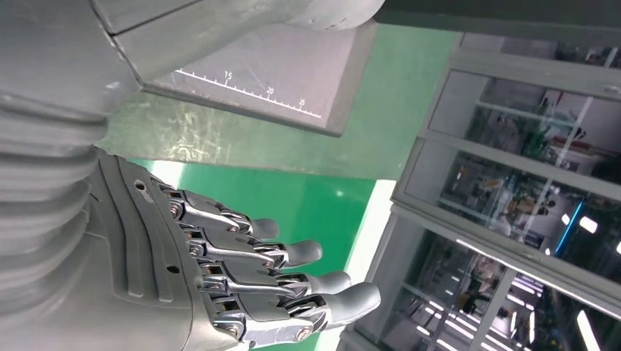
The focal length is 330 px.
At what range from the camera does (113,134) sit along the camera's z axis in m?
0.234
